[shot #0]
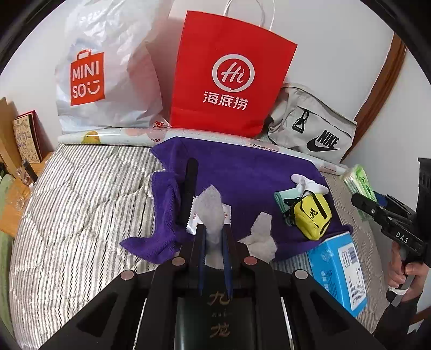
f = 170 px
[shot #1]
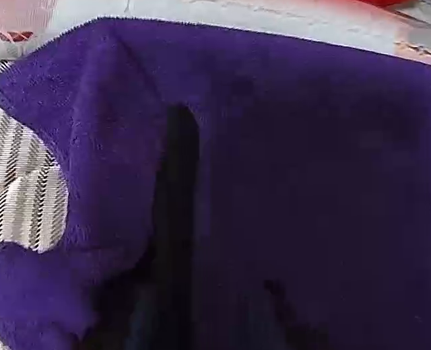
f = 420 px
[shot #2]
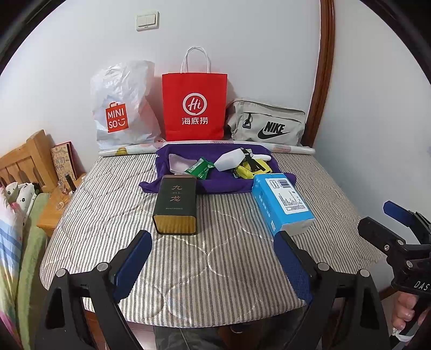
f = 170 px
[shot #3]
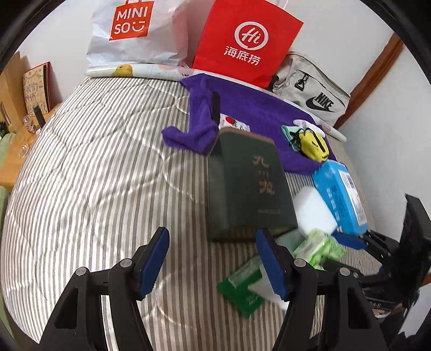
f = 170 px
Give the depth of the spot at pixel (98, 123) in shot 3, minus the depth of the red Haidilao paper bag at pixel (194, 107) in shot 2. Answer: -33.9 cm
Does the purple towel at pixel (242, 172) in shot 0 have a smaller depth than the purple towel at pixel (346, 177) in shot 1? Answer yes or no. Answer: no
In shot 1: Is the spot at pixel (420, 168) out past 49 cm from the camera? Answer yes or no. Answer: no
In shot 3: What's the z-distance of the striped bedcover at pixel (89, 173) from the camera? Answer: 16.4 cm
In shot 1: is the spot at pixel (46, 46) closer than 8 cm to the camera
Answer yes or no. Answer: no
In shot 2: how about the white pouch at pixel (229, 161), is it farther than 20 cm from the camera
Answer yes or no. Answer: yes
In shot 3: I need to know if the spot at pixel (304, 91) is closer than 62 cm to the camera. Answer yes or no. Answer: yes
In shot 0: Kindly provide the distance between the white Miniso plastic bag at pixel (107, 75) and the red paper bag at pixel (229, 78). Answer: 22.6 cm
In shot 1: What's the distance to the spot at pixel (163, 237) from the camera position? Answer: 13.9 cm
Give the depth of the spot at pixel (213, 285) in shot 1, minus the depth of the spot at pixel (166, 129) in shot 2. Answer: -43.9 cm
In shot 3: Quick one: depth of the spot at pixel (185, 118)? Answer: 26.1 cm
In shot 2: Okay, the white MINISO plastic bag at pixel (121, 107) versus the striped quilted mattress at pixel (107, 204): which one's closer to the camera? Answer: the striped quilted mattress
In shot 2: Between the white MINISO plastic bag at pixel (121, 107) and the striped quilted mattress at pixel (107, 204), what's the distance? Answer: 31.7 cm
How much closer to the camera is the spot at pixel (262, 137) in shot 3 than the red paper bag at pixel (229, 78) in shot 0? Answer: 8.0 cm
